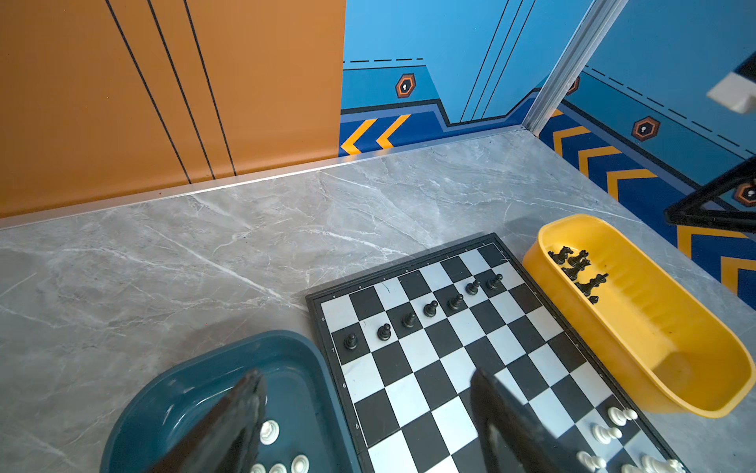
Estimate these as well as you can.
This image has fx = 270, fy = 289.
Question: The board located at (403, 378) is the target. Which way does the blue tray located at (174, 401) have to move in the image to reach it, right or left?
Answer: Right.

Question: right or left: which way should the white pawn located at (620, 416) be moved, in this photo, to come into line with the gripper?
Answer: Left.

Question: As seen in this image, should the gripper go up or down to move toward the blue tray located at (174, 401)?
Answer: Down.

